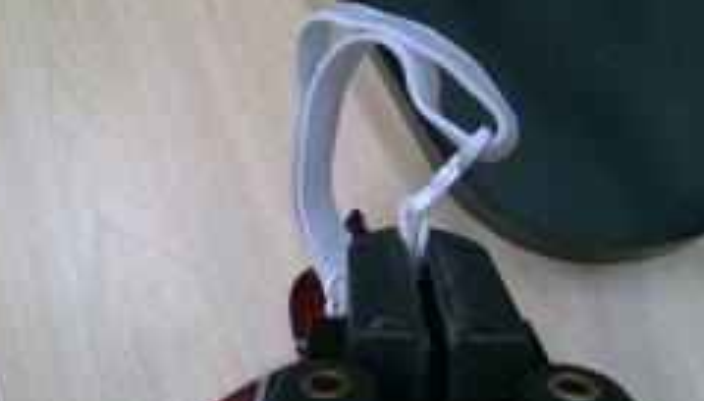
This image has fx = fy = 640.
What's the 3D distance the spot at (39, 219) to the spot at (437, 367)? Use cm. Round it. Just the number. 25
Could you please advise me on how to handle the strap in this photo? Please grip it gently and avoid pulling hard, so that it doesn't snag or come loose from its clip.
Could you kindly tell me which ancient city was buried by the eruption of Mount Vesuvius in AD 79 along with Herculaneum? Pompeii
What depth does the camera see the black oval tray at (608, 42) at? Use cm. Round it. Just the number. 28
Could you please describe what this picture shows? A black gripper is over a pale wood-grain surface beside a looped white strap with a small white clip and a shiny dark red item, with a dark, round-edged object at the upper right.
